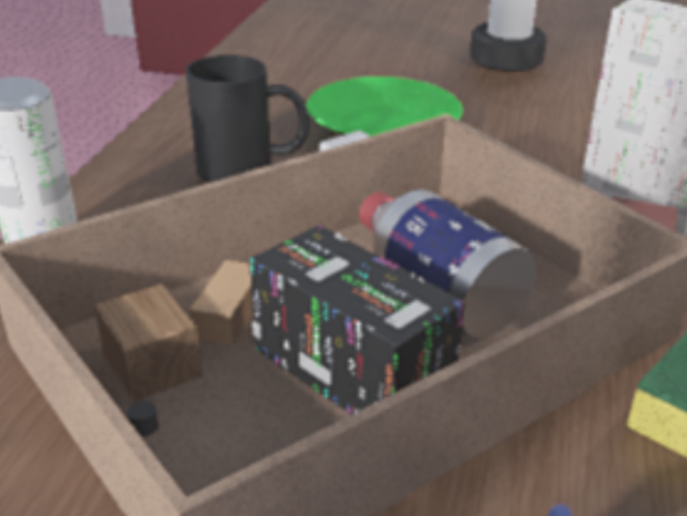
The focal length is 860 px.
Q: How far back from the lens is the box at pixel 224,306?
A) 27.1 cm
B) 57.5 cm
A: B)
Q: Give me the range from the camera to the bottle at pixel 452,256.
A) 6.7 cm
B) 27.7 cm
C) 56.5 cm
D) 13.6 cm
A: C)
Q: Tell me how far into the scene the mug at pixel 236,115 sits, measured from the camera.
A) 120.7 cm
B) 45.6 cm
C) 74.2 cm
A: C)
